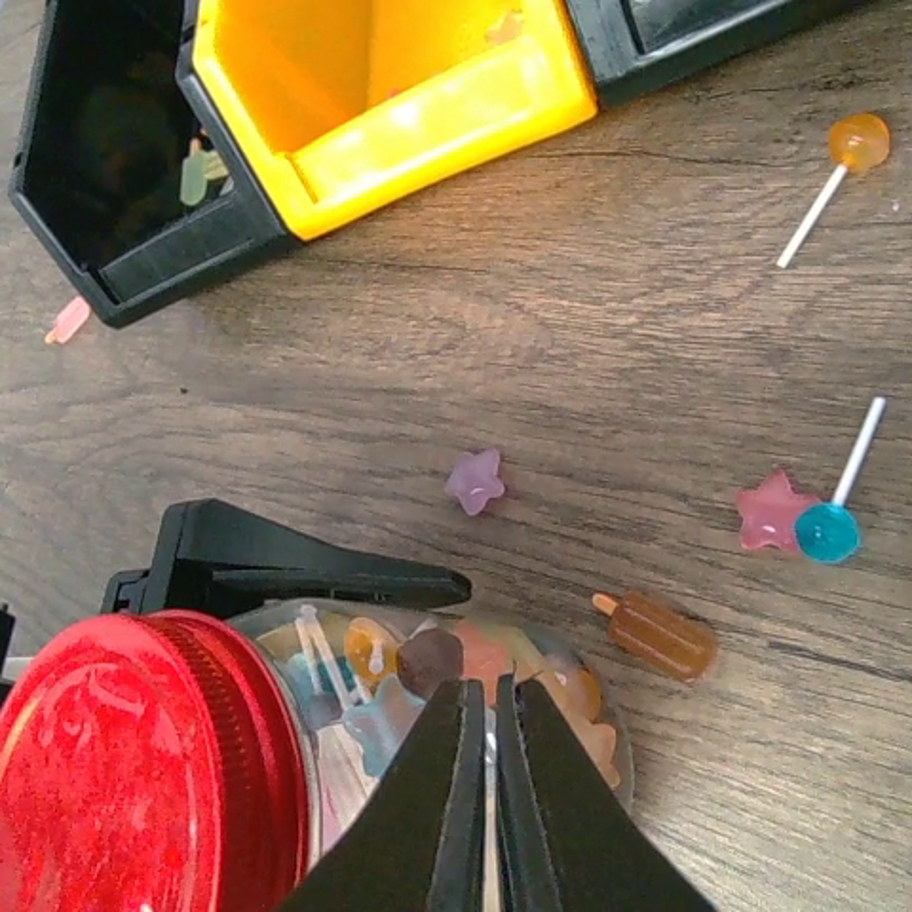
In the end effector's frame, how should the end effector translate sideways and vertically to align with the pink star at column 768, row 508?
0.072 meters right, 0.021 meters down
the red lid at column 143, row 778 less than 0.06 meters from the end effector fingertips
yes
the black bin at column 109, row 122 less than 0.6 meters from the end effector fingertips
yes
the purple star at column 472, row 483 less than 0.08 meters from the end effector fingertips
no
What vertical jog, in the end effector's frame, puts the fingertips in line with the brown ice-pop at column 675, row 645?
0.054 meters down
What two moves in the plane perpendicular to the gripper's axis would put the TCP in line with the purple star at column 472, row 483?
0.004 meters left, 0.038 meters down
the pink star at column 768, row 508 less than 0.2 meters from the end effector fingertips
yes
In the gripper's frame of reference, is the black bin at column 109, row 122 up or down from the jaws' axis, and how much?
0.067 meters up
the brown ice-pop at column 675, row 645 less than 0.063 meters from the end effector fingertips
no
